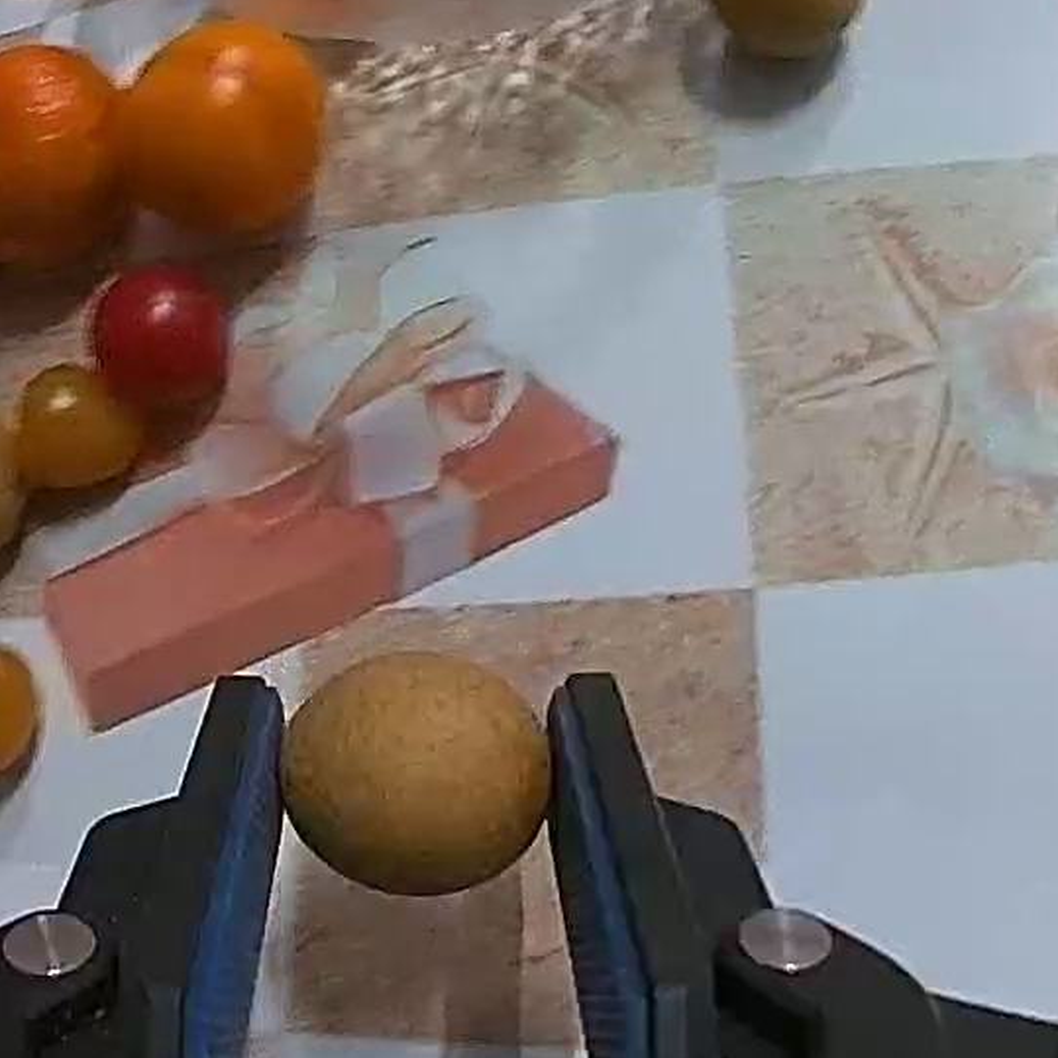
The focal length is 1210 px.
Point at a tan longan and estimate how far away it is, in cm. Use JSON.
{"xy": [417, 770], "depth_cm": 10.8}
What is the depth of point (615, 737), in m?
0.105
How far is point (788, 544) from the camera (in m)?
0.161
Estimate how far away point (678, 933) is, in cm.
7.7
